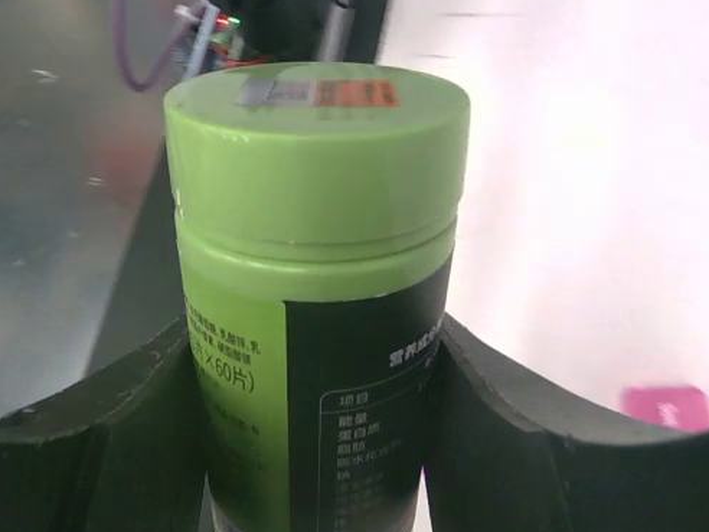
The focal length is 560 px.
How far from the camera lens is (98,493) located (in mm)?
66

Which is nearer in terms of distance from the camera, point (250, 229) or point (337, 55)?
point (250, 229)

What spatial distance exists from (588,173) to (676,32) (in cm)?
12.8

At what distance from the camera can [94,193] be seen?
44.9 cm

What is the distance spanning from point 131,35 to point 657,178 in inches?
17.87

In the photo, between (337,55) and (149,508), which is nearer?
(149,508)

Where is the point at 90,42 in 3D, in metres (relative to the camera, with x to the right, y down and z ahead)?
(-0.251, -0.212, 0.509)

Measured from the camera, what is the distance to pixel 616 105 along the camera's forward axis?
0.395 meters

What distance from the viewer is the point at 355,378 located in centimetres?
9.3

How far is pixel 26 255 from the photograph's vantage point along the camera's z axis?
441mm

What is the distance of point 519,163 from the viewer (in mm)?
394

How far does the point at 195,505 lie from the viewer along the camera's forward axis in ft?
0.380

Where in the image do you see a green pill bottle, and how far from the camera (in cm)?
(313,284), 8.2 cm

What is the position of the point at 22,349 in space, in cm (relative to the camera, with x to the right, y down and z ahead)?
(-25.3, 6.4, 41.4)

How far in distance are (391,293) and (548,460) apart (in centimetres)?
3.3

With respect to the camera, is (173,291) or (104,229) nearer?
(173,291)

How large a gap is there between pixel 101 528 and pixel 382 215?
0.053m

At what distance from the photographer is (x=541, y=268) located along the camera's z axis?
36.8cm
